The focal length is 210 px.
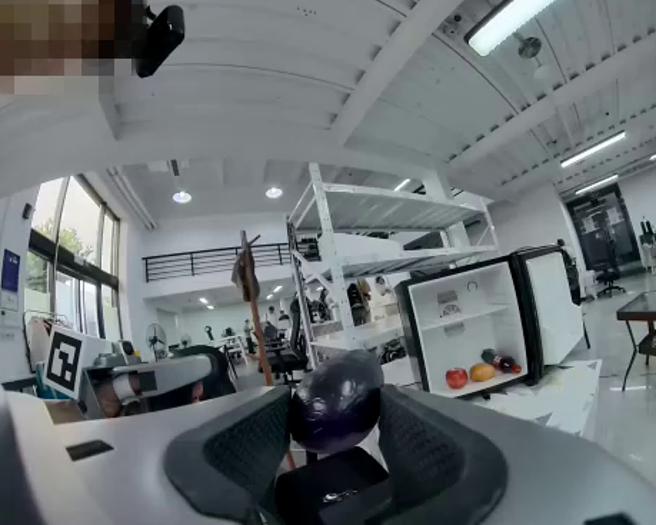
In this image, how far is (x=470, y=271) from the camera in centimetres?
65.6

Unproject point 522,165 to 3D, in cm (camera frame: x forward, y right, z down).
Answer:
(289.2, 342.0, -180.2)

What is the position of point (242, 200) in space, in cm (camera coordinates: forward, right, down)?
(607.0, -251.4, -182.4)

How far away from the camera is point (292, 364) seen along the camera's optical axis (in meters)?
2.152

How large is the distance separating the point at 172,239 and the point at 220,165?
325.6 cm

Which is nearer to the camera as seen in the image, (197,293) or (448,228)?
(448,228)

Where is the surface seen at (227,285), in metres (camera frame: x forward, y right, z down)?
(6.165, -3.012, 0.660)

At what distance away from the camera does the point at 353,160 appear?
2.149 meters

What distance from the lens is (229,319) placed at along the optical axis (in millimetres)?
6067

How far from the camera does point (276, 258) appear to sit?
665.8cm

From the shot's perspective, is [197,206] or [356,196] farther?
[197,206]

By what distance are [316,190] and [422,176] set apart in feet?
6.901

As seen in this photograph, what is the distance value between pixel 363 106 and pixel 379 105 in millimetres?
320

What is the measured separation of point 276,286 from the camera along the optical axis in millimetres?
6529

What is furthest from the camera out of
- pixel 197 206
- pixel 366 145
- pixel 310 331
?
pixel 197 206

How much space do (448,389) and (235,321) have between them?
21.217 ft

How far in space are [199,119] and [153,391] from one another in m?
2.069

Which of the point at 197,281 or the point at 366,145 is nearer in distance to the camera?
the point at 366,145

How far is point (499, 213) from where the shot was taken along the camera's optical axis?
4.435m

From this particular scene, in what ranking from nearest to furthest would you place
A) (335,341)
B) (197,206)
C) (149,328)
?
1. (335,341)
2. (149,328)
3. (197,206)

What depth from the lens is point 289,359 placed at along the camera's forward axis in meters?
2.174

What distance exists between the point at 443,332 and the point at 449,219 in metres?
1.675

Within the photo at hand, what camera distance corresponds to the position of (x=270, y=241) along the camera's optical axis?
22.028 ft
